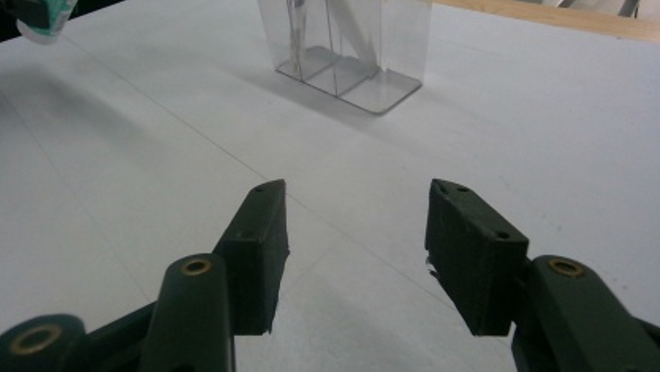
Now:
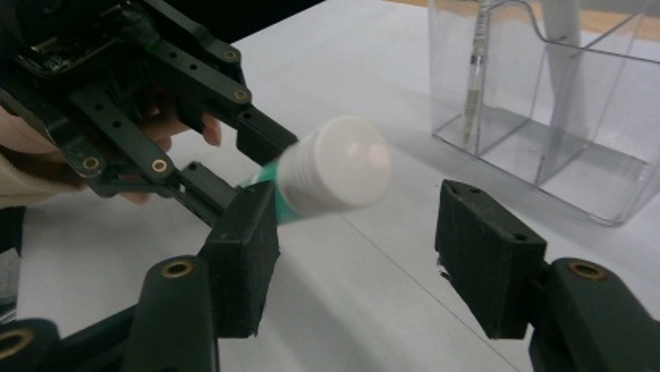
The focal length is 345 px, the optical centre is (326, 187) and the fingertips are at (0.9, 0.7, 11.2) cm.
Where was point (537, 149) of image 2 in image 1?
[343, 75]
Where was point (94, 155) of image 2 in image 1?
out of view
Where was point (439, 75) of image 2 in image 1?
[270, 20]
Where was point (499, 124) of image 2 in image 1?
[319, 59]
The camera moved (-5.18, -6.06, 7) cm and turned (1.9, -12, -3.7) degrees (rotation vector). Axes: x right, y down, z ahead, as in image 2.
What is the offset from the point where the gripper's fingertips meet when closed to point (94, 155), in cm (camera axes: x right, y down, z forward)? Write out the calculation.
In image 1: out of view, so can't triangulate
Depth ≈ 12.1 cm
Right of the camera = (x - centre x) * depth / focal length = (94 - 326) * 12.1 / 345 = -8.1 cm
Down from the camera = (y - centre y) * depth / focal length = (155 - 187) * 12.1 / 345 = -1.1 cm
Offset = (right, down, depth) - fingertips = (-8.1, -1.1, 12.1) - (0.9, 0.7, 11.2) = (-9.0, -1.8, 0.9) cm
Would the fingertips close on that exact spot? no
